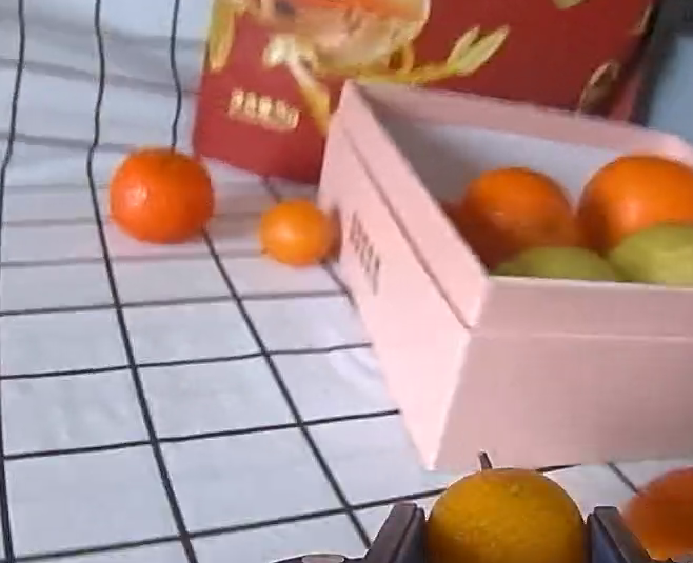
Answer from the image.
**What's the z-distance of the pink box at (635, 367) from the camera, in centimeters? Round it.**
23 cm

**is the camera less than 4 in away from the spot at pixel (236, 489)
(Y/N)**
N

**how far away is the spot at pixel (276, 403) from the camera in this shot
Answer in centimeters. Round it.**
25 cm

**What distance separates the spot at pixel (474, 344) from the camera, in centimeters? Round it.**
21 cm

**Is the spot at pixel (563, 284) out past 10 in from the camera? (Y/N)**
N

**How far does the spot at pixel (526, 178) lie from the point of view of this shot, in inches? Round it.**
12 in

